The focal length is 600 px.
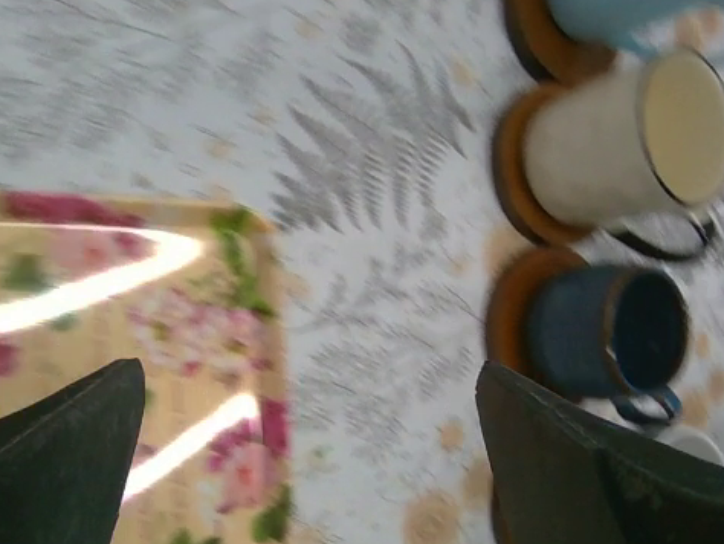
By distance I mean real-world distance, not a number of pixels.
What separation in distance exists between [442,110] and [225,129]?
14.2 cm

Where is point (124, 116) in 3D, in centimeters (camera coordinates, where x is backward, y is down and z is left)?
(-27.6, -7.3, 11.2)

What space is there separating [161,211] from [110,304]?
1.89 inches

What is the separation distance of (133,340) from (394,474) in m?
0.165

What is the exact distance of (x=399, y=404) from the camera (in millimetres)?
341

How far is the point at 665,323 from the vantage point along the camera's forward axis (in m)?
0.376

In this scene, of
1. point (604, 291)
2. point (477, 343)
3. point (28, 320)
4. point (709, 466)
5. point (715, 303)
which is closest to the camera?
point (709, 466)

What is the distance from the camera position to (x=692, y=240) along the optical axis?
0.502 meters

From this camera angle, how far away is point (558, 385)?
366mm

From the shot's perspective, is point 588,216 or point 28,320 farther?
point 588,216

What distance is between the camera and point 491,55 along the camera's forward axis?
0.403 meters

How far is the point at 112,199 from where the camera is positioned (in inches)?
10.02

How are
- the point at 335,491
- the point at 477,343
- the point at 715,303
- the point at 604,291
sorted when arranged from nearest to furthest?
the point at 335,491 → the point at 604,291 → the point at 477,343 → the point at 715,303

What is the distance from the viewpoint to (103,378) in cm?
12.1

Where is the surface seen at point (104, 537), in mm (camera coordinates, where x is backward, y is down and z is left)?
(-115, 54, 52)

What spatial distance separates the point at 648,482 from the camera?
0.254 ft

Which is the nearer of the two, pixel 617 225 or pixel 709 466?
pixel 709 466

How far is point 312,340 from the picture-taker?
31.6cm

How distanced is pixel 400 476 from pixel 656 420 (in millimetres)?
161

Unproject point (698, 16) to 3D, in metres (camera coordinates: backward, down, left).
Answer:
(-0.531, -0.214, -0.281)

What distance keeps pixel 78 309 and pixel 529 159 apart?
0.280 m

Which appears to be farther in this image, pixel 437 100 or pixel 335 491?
pixel 437 100

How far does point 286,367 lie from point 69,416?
0.685 feet
